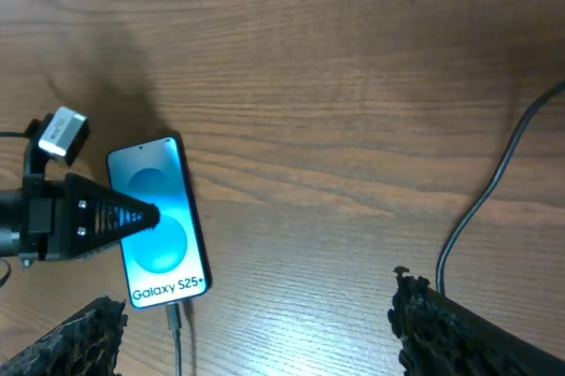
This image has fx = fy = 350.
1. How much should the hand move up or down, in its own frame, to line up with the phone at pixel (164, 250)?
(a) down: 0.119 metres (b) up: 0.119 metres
(a)
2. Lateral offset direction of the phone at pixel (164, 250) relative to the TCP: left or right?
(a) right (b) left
(b)
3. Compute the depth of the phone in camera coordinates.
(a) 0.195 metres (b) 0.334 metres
(b)
